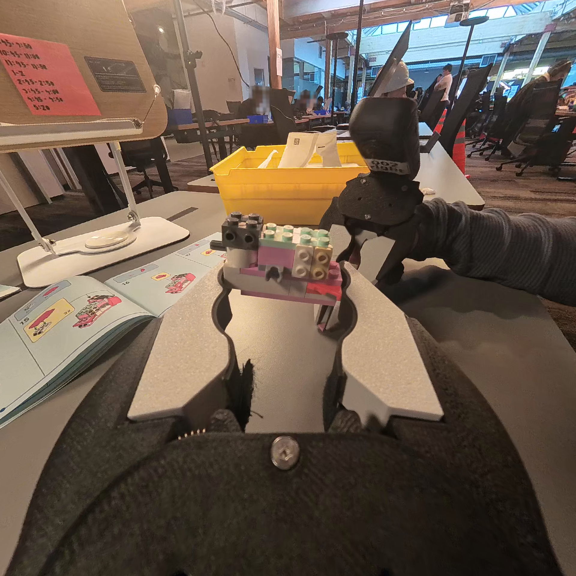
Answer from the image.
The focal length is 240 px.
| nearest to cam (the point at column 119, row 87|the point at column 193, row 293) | The point at column 193, row 293 |
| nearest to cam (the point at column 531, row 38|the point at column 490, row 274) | The point at column 490, row 274 |
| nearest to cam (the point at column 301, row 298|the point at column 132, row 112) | The point at column 301, row 298 |
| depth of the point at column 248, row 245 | 10.4 cm |
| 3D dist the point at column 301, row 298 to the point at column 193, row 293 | 4.9 cm |
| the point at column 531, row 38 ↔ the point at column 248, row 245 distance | 818.7 cm |
